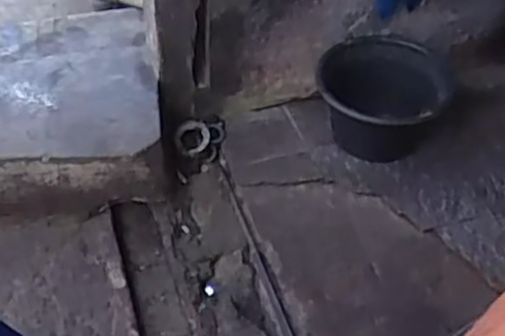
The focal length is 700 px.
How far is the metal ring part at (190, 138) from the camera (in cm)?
169.7
